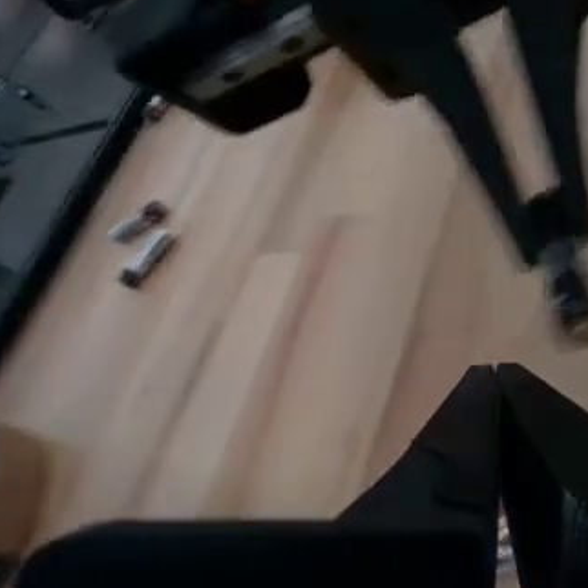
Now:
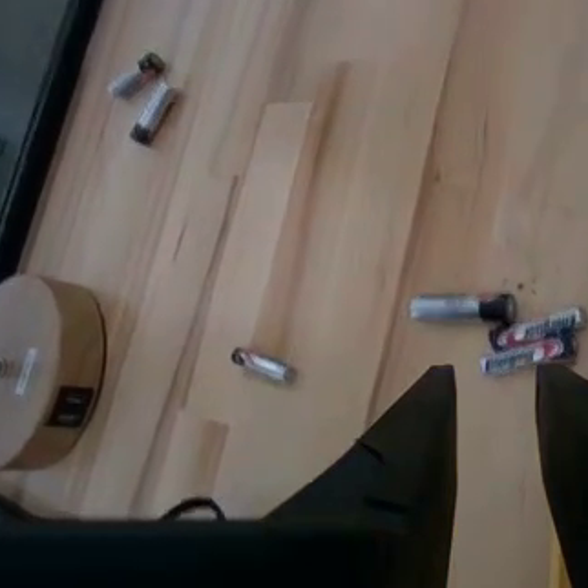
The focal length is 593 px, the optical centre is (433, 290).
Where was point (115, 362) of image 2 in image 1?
[48, 523]
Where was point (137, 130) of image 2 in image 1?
[127, 273]
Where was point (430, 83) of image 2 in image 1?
[423, 238]
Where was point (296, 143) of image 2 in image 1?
[282, 292]
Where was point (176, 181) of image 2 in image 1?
[155, 325]
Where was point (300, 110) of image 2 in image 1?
[290, 260]
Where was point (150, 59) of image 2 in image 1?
[154, 206]
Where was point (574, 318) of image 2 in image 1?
hidden
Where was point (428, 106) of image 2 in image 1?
[419, 262]
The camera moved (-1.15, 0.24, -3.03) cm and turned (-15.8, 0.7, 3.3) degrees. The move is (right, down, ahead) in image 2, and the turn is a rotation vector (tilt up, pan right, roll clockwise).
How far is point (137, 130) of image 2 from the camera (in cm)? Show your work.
Same point in image 1: (127, 273)
Lens distortion: small
With the camera's turn undone = (127, 273) rotated by (15.8, -0.7, -3.3) degrees = (99, 122)
Shift in x = 99 - 137 = -38 px
Pixels from centre = 99 - 433 = -334 px
Depth = (focal length * move right - pixels from centre * move ahead) / shift = (593 * (-1.15) - (-334) * (-3.03)) / (-38) = (-681.95 - 1012.02) / (-38) = -1693.97 / (-38) = 44.6 cm
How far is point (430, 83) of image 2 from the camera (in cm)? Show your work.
Same point in image 1: (423, 238)
Lens distortion: small
With the camera's turn undone = (423, 238) rotated by (15.8, -0.7, -3.3) degrees = (407, 66)
Shift in x = 407 - 430 = -23 px
Pixels from centre = 407 - 433 = -26 px
Depth = (focal length * move right - pixels from centre * move ahead) / shift = (593 * (-1.15) - (-26) * (-3.03)) / (-23) = (-681.95 - 78.78) / (-23) = -760.73 / (-23) = 33.1 cm
